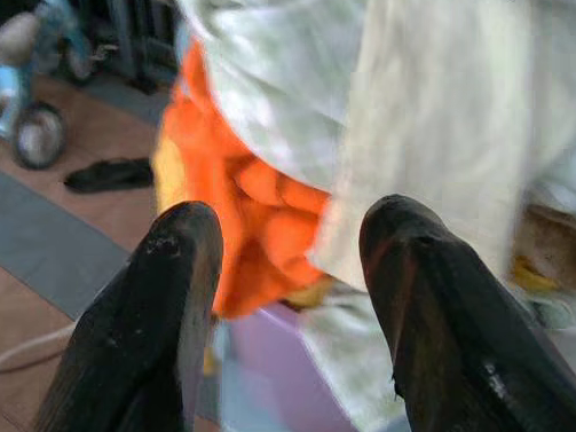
Prompt: Estimate the camera's range to the spot at (282, 89). (Unit: centimetres) Number only.
Response: 22.3

Prompt: distance camera the orange garment
(Unit: centimetres) Number only.
Response: 27.7

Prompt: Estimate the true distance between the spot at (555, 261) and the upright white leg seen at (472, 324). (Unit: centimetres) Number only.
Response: upright white leg not visible

